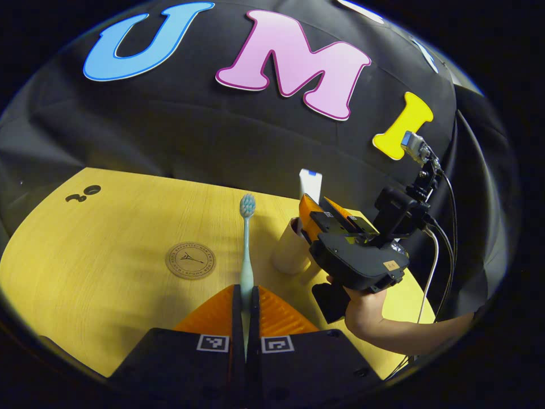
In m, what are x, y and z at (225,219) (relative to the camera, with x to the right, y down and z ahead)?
(-0.104, 0.038, 0.396)

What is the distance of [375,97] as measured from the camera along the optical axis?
0.378 metres

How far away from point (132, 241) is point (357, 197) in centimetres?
69.9

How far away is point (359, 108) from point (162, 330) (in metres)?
0.589

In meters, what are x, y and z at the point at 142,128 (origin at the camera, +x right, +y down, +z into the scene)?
(-0.316, -0.224, 0.331)

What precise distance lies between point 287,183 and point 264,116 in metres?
0.239

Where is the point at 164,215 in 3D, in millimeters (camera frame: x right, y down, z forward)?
(-228, 25, 338)

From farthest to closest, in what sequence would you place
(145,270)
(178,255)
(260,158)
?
(260,158)
(178,255)
(145,270)

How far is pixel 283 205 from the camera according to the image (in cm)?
56.1

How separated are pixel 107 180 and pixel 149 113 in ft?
0.815

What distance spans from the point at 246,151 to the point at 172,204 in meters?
0.243

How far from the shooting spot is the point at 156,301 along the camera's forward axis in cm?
17.6

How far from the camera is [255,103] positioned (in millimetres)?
363

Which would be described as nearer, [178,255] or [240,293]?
[240,293]

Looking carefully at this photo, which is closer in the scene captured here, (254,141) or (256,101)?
(256,101)

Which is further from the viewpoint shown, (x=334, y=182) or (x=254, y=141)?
(x=334, y=182)

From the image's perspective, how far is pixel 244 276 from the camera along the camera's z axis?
0.442 ft

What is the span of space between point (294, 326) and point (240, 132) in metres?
0.444

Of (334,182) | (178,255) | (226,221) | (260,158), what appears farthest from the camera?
(334,182)

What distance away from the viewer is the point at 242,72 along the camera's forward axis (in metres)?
0.293

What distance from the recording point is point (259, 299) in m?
0.113

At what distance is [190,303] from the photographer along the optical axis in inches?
7.83

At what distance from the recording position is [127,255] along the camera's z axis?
0.216 m
